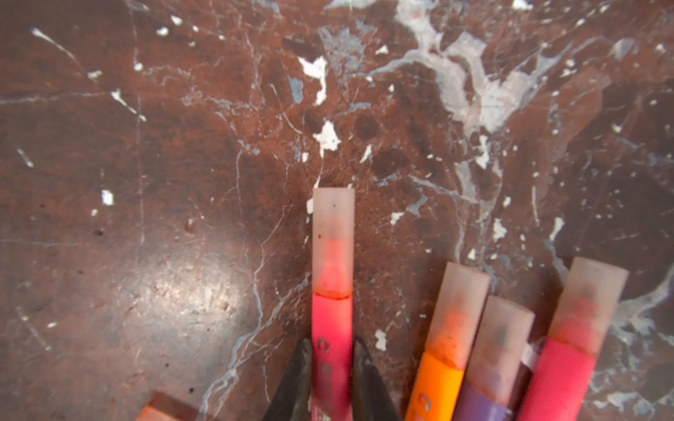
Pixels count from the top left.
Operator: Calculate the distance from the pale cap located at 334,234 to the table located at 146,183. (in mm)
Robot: Estimated: 71 millimeters.
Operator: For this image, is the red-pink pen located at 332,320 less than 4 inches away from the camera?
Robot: yes
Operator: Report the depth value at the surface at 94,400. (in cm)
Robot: Approximately 9.1 centimeters.
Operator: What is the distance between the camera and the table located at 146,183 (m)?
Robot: Roughly 0.087 meters.
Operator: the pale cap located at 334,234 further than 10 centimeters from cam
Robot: no
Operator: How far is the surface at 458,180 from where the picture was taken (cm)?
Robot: 9.9 centimeters.
